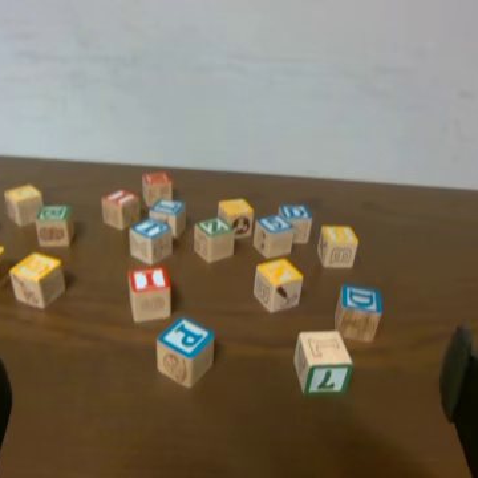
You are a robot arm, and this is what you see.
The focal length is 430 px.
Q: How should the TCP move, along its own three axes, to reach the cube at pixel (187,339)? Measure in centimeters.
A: It's 2.5 centimeters to the left, 11.4 centimeters down and 16.6 centimeters forward.
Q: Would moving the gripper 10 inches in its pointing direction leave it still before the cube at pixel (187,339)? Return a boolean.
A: false
